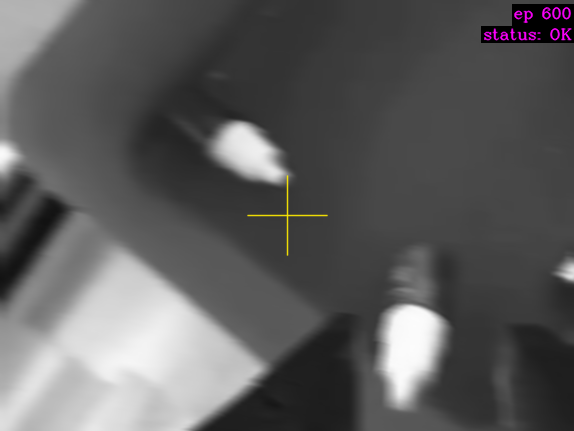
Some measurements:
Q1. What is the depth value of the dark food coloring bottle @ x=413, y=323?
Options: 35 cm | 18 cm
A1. 18 cm

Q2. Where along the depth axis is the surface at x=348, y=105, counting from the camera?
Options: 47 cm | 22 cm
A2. 22 cm

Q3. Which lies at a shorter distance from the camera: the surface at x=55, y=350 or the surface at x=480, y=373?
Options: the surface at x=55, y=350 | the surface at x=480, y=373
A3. the surface at x=480, y=373

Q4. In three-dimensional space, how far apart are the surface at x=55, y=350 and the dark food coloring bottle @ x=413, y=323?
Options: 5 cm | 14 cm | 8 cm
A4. 14 cm

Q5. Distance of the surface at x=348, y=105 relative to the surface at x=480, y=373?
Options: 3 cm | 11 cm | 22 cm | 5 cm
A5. 11 cm

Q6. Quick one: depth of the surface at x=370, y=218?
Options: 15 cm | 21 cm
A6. 21 cm

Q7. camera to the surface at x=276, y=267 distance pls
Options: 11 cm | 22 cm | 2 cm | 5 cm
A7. 22 cm

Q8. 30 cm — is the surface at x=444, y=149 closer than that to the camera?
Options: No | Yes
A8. Yes

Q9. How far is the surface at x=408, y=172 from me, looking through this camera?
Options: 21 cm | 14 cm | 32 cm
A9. 21 cm

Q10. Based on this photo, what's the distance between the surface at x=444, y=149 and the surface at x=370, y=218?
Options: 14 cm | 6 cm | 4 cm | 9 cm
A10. 4 cm

